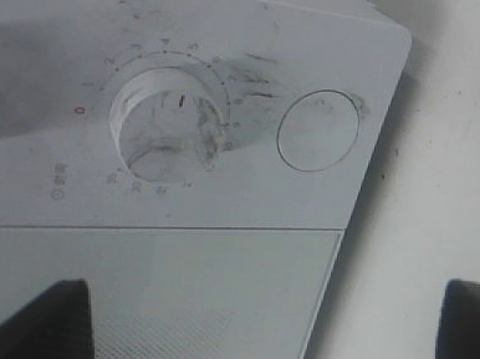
[request] from the fingertips, is the button under 300 millimeters away
(A) No
(B) Yes
[reply] (B)
